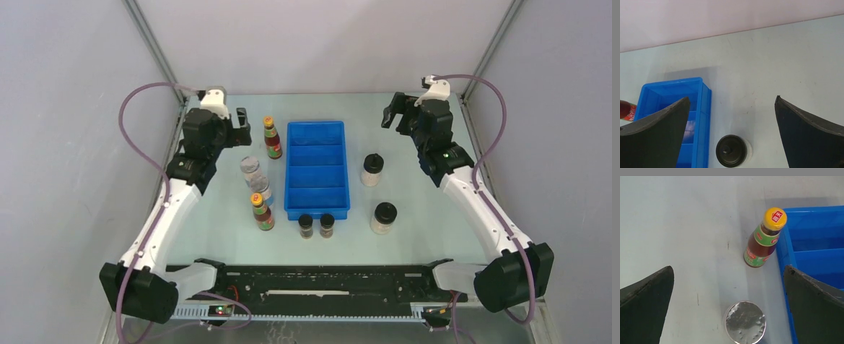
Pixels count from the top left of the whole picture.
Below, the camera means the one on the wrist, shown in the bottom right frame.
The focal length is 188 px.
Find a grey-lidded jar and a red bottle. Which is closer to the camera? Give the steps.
Grey-lidded jar: at (745, 322), depth ~ 25.0 cm
Red bottle: at (766, 239), depth ~ 30.0 cm
Comparison: 25.0 < 30.0
Closer: grey-lidded jar
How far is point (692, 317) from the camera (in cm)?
38.7
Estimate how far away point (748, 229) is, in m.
0.47
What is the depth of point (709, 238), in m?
0.45
